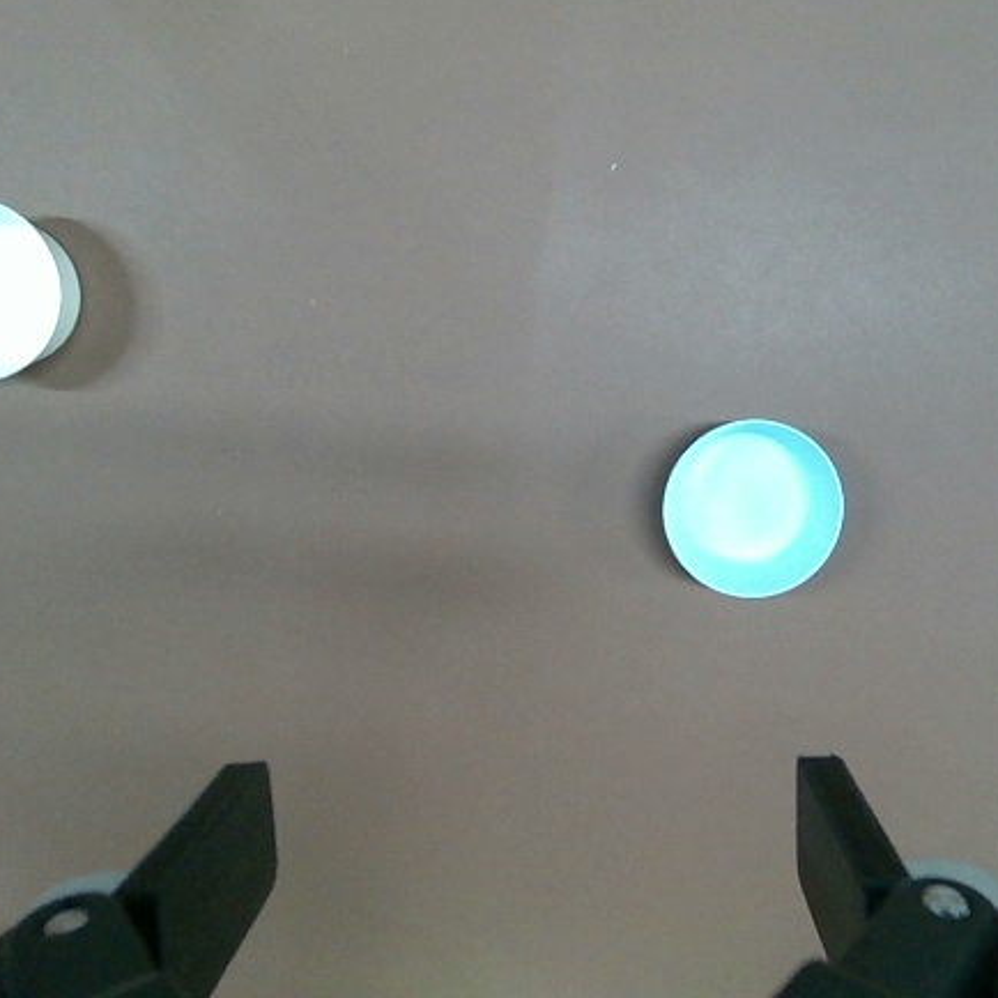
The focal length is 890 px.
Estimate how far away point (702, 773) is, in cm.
65.4
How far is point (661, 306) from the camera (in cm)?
61.7
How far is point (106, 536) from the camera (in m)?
0.640
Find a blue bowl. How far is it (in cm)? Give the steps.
Location: (755, 493)
Opposite edges: (689, 572), (818, 444)
Size in pixels = √((818 − 689)² + (572 − 444)²) = 182 px
True size ≈ 12.3 cm
Depth = focal length × true size ÷ size in pixels = 890 × 12.3 ÷ 182 = 60.1 cm
